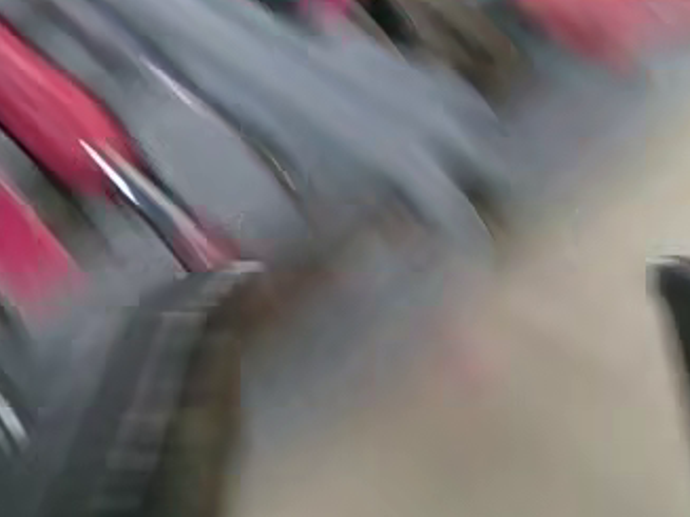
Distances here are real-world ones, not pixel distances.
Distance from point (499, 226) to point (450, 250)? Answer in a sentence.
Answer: A string stretched from point (450, 250) to point (499, 226) would measure 12 mm.
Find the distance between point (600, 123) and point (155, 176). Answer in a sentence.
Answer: Point (600, 123) and point (155, 176) sit about 104 mm from each other.
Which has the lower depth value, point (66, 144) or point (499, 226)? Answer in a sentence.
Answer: Comparing point (66, 144) with point (499, 226), the nearer to the camera is point (499, 226).
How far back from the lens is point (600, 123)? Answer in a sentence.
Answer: Measured from the camera, point (600, 123) is 188 mm away.
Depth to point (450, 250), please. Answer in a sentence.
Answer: The range from the camera to point (450, 250) is 175 mm.
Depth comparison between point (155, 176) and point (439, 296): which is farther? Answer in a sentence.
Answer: Checking point (155, 176) against point (439, 296), the farther from the camera turns out to be point (155, 176).
